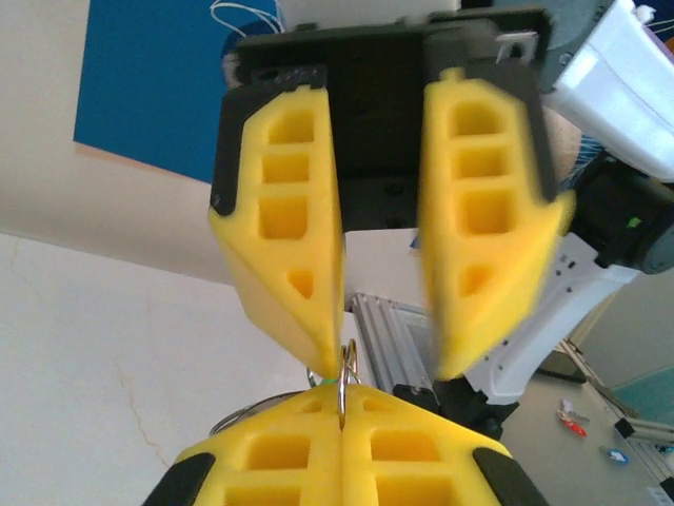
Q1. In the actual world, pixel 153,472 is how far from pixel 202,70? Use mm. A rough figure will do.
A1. 467

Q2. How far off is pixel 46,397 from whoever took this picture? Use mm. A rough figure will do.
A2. 401

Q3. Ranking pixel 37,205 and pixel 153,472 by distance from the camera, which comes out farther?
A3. pixel 37,205

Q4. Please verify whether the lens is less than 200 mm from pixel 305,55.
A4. Yes.

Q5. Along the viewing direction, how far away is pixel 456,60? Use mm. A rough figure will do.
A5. 100

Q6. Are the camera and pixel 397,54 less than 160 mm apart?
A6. Yes.

